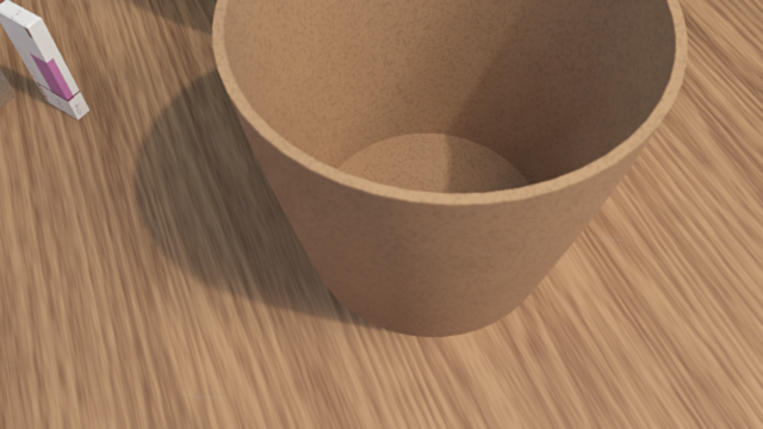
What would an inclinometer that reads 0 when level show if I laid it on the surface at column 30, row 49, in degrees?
90
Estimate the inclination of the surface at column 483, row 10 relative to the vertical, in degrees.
8
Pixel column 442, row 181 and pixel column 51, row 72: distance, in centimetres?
18.3
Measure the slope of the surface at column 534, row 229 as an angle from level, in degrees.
83
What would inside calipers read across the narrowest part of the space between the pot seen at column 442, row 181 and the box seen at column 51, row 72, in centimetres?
11.4
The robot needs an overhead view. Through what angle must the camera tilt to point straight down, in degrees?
33
